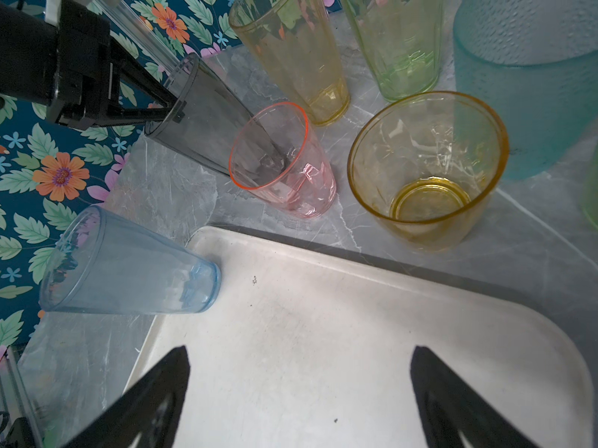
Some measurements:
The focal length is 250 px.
**Question:** If the tall pale blue translucent tumbler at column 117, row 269 were pushed a little toward the right edge of the frame, would it get farther from the centre? Format: JSON
**Answer:** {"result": "no"}

**Question:** Which side edge of the frame is the tall pale blue translucent tumbler closest to: right or left? Format: JSON
**Answer:** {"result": "left"}

